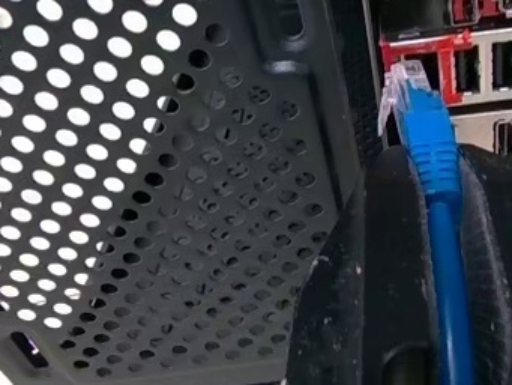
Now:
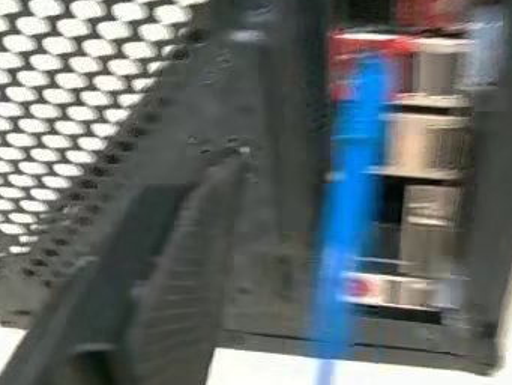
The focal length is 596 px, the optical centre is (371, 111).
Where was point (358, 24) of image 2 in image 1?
[400, 31]
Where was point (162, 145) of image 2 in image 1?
[208, 200]
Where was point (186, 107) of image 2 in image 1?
[229, 155]
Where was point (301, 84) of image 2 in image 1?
[348, 107]
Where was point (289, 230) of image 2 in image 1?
hidden
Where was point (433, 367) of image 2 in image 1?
out of view
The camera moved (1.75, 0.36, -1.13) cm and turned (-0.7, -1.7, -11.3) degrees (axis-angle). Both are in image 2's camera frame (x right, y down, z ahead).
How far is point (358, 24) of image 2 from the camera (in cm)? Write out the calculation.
Same point in image 1: (400, 31)
Lens distortion: small
Corrected for the turn = (400, 31) rotated by (0.7, 1.7, 11.3) degrees = (434, 32)
Parallax in x = 434 − 358 = 76 px
Pixels from centre = 434 − 371 = 63 px
Depth = (focal length × move right − pixels from centre × move ahead) ÷ parallax = (596 × 1.75 − 63 × (-1.13)) ÷ 76 = (1043 − (-71.19)) ÷ 76 = 1114.19 ÷ 76 = 14.7 cm
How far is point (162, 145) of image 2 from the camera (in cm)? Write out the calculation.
Same point in image 1: (208, 200)
Lens distortion: small
Corrected for the turn = (208, 200) rotated by (0.7, 1.7, 11.3) degrees = (214, 160)
Parallax in x = 214 − 162 = 52 px
Pixels from centre = 214 − 371 = -157 px
Depth = (focal length × move right − pixels from centre × move ahead) ÷ parallax = (596 × 1.75 − (-157) × (-1.13)) ÷ 52 = (1043 − 177.41) ÷ 52 = 865.59 ÷ 52 = 16.6 cm
